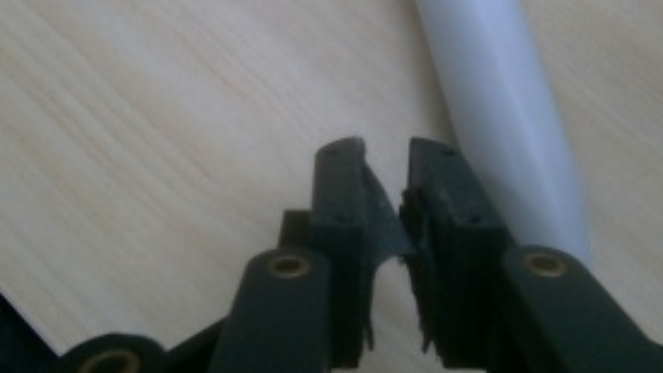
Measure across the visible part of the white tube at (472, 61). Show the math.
Physical size ≈ 2.5 cm
Opposite edges: (438, 72), (531, 43)
Size in the image = sqrt((531 - 438)^2 + (72 - 43)^2) = 97 px
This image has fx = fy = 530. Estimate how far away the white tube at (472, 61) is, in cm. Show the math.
Depth = focal length * physical size / size in the image = 530 * 2.5 / 97 = 13.7 cm
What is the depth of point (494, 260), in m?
0.07
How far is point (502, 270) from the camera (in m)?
0.07
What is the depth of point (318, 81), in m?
0.15
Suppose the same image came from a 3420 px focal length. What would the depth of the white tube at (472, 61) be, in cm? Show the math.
Depth = focal length * physical size / size in the image = 3420 * 2.5 / 97 = 88.1 cm
